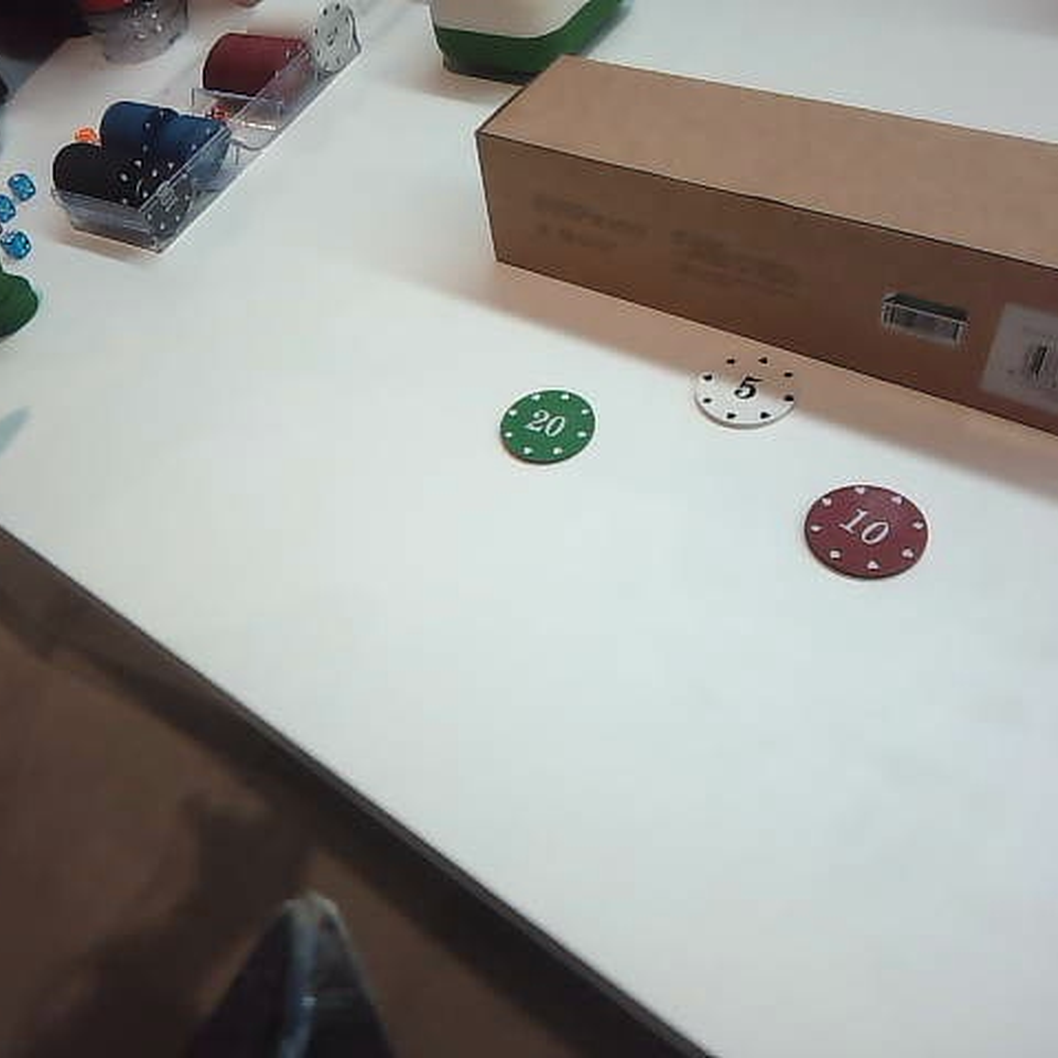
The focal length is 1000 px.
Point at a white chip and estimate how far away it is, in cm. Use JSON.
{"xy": [752, 391], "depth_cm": 39.7}
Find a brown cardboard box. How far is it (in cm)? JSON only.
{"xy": [904, 252], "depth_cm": 34.4}
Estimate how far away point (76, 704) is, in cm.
125.2
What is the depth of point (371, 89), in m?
0.606
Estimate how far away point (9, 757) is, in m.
1.229
